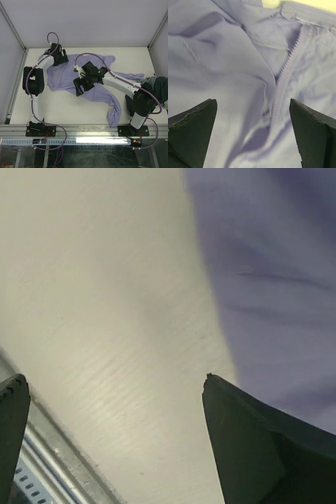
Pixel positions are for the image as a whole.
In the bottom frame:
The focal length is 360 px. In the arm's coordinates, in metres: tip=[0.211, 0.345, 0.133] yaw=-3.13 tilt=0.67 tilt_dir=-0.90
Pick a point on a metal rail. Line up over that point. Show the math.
Metal rail: at (55, 481)
Spot straight below the gripper: (191, 308)
Error right in the image ~ -0.135 m
Error up in the image ~ -0.213 m
Image right, in the arm's axes = (cos(yaw), sin(yaw)) = (cos(-3.13), sin(-3.13)) = (-1.000, -0.012)
Image up, in the arm's axes = (-sin(yaw), cos(yaw)) = (0.012, -1.000)
Move = error right * image right + error up * image up = -0.135 * (-1.000, -0.012) + (-0.213) * (0.012, -1.000) = (0.132, 0.215) m
Target = tip + move = (0.211, 0.345) + (0.132, 0.215) = (0.343, 0.560) m
Length of the move = sqrt(0.132**2 + 0.215**2) = 0.252 m
Lined up to begin with (within 0.02 m)? 0.252 >= 0.02, so no
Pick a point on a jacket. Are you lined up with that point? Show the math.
Jacket: at (300, 253)
Spot straight below the gripper: (191, 308)
Error right in the image ~ 0.063 m
Error up in the image ~ 0.041 m
Image right, in the arm's axes = (cos(yaw), sin(yaw)) = (cos(-3.13), sin(-3.13)) = (-1.000, -0.012)
Image up, in the arm's axes = (-sin(yaw), cos(yaw)) = (0.012, -1.000)
Move = error right * image right + error up * image up = 0.063 * (-1.000, -0.012) + 0.041 * (0.012, -1.000) = (-0.063, -0.042) m
Target = tip + move = (0.211, 0.345) + (-0.063, -0.042) = (0.148, 0.303) m
Length of the move = sqrt((-0.063)**2 + (-0.042)**2) = 0.076 m
Lined up (within 0.02 m)? 0.076 >= 0.02, so no
